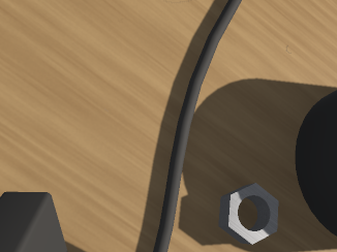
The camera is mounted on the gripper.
[request] Compute the lateral displacement of the nut from the center of the fingertips. Measure in meters.
[reply] Estimate: 0.010 m to the right.
[request] How far from the camera would you say the nut is? Measure in meters.
[reply] Around 0.119 m.
